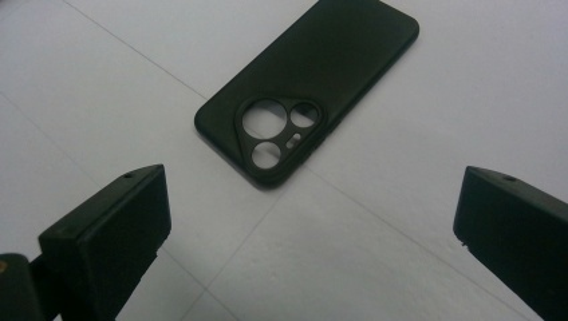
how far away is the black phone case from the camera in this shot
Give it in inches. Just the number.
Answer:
8.0
